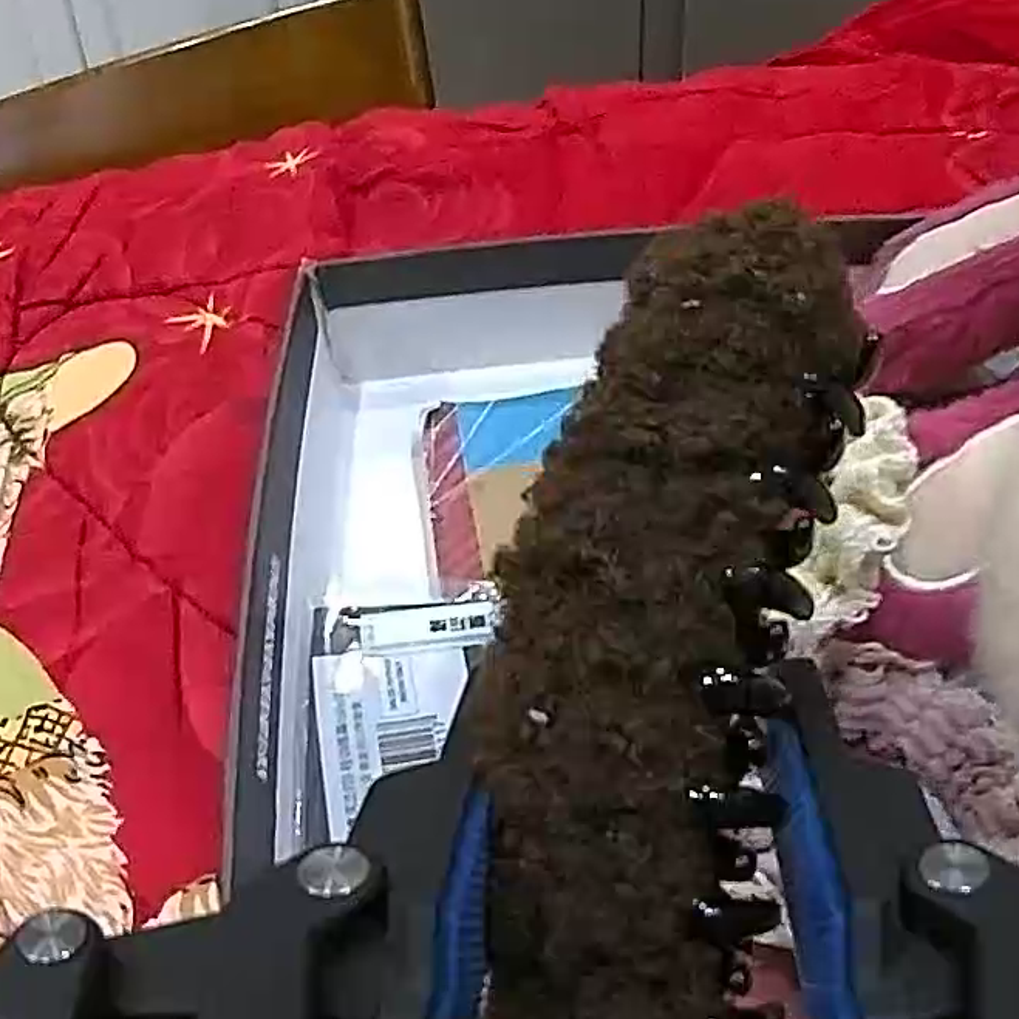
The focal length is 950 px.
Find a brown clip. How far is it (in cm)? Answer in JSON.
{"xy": [670, 647], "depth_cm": 9.2}
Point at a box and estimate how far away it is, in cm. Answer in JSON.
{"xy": [299, 399], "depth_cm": 20.3}
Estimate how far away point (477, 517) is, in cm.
21.1
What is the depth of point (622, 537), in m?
0.097
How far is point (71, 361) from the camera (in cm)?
25.6
